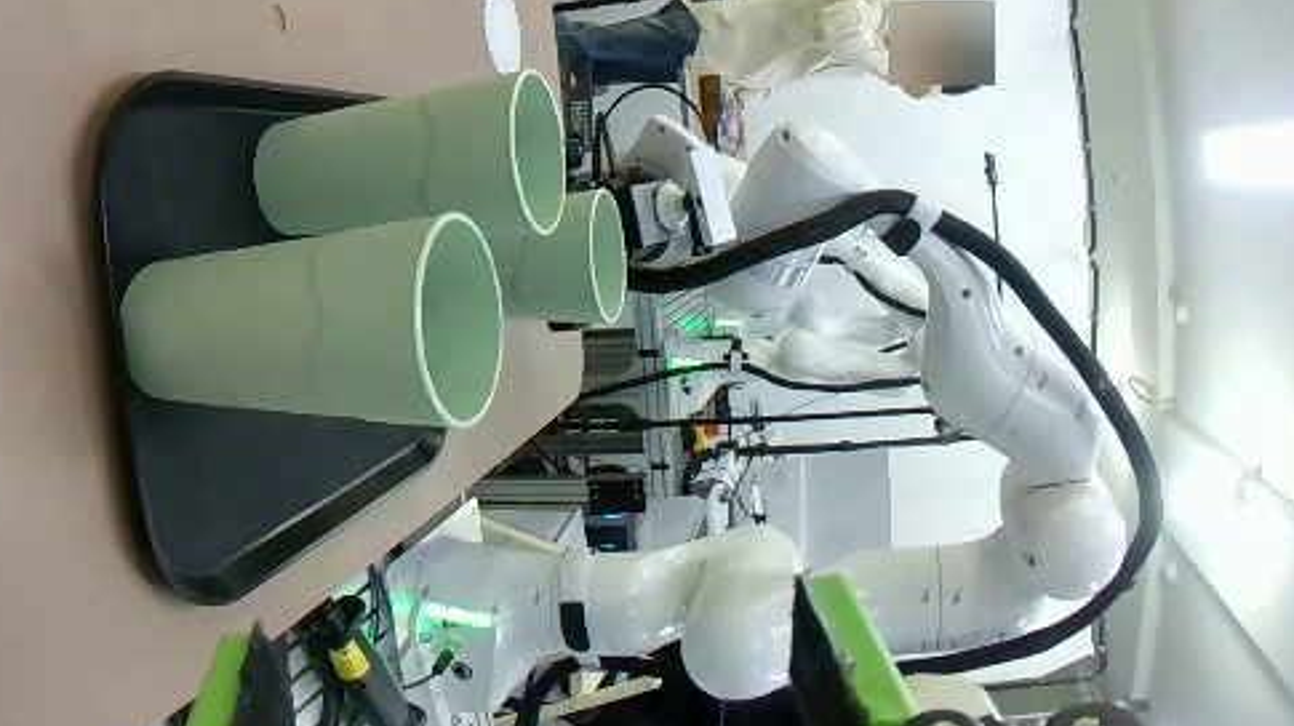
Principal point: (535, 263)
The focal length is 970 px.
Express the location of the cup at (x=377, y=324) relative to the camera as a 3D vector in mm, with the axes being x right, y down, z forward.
(-61, 22, 352)
